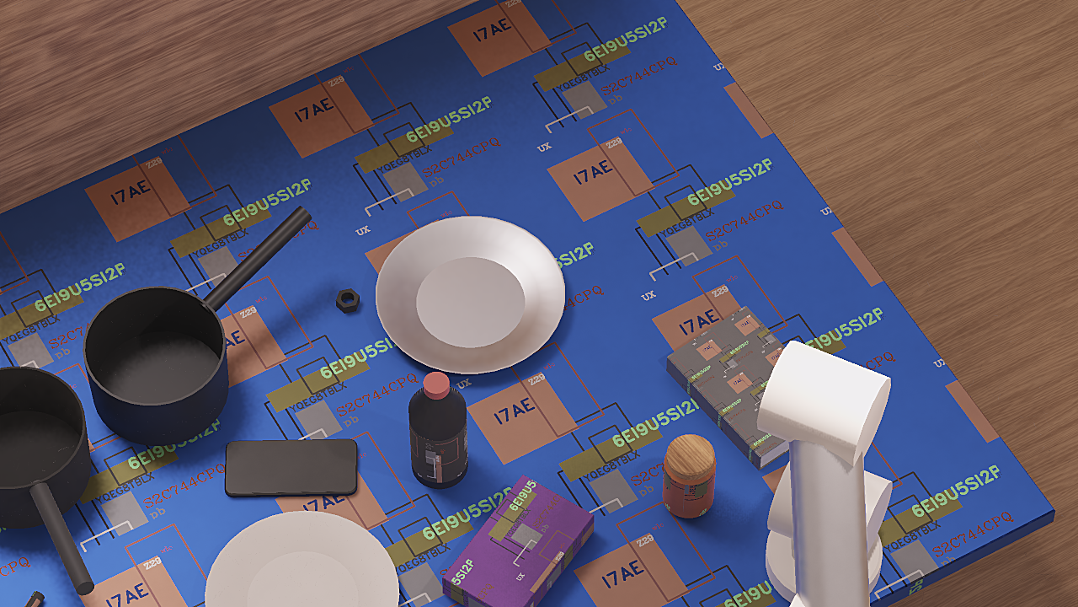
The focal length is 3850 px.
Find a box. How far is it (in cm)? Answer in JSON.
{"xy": [519, 549], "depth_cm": 448.2}
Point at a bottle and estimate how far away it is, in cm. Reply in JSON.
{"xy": [438, 433], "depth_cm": 446.7}
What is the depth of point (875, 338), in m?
4.689
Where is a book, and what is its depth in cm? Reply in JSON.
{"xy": [733, 380], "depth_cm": 461.8}
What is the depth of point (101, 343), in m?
4.639
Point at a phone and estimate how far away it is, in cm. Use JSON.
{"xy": [290, 468], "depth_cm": 457.8}
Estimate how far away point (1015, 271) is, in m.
5.532
